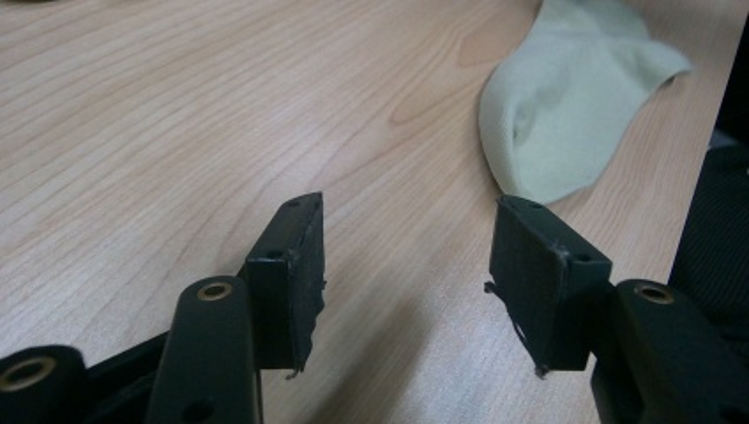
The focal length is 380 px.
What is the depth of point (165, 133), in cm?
13.1
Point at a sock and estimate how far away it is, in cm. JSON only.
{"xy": [567, 90], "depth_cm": 19.6}
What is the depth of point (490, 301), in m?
0.128
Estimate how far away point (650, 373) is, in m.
0.051
